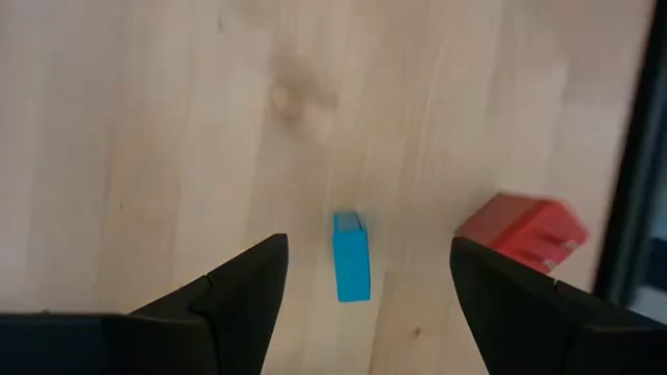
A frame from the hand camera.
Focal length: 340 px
Direction to move the gripper sideways, away from the red block near x=521, y=231: left.
From the teal block near x=350, y=256, the spot where the red block near x=521, y=231 is lies, in the camera's frame, 8.4 centimetres right, 1.0 centimetres up and 0.8 centimetres forward.
